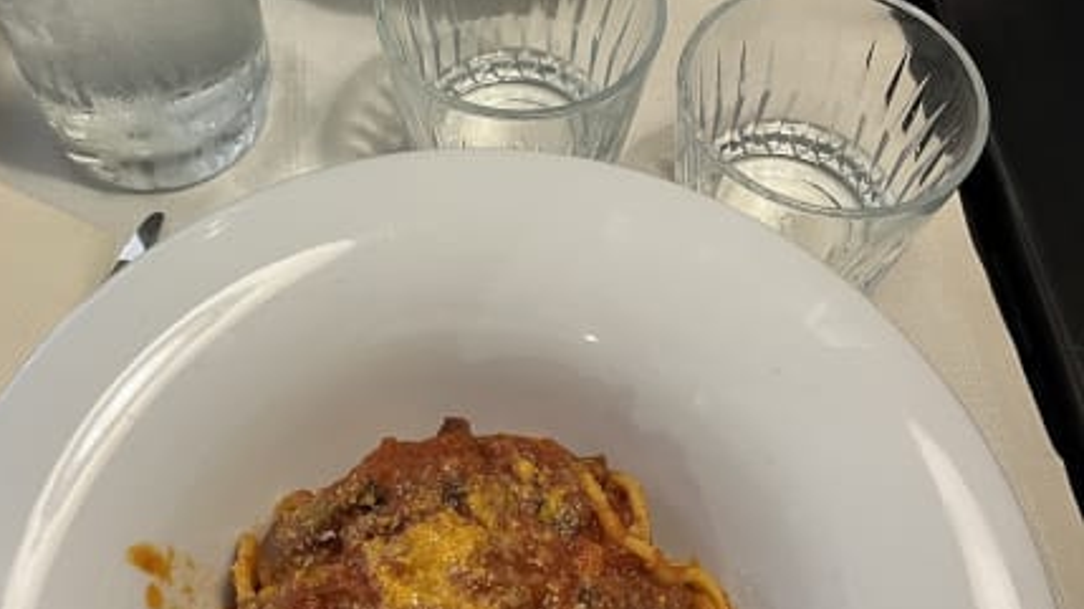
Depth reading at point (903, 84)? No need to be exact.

About 58 cm

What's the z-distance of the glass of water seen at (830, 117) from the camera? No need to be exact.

About 61 cm

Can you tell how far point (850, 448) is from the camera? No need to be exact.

About 44 cm

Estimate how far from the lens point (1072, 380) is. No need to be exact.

About 57 cm

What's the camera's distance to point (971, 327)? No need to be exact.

About 56 cm

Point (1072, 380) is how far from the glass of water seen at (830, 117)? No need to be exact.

About 11 cm

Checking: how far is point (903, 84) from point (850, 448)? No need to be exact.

About 18 cm

